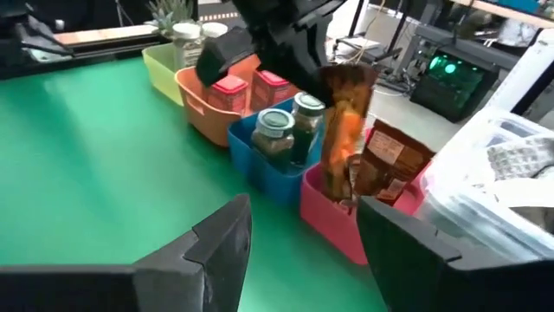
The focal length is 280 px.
The photo places the spot at [350, 49] at a depth of 10.4 feet.
With the spot at [269, 133] set to zero depth, the spot at [443, 47] sits at 6.5 feet.
Weighing the spot at [424, 68] against the spot at [515, 16] for camera distance, the nearer is the spot at [515, 16].
The actual distance between the spot at [424, 68] and the spot at [412, 101] is close to 1.3 feet.
When the spot at [412, 101] and the spot at [473, 200] are compared by camera distance, the farther is the spot at [412, 101].
The distance of the spot at [443, 47] from the spot at [473, 200] is about 8.5 feet.
A string stretched from the spot at [515, 16] to the spot at [269, 133] would measure 7.9 feet.
